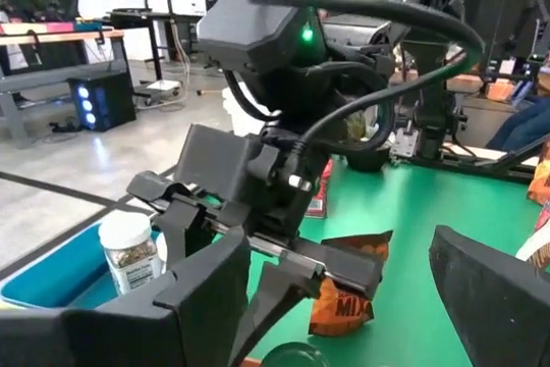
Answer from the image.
**Is the white-lidded spice jar seen at (125, 228) found on the right side of the jaws from the camera's view?**
no

**What distance along the pointing axis separates the jaws from the white-lidded spice jar seen at (125, 228)? Use cm.**
approximately 19.8 cm

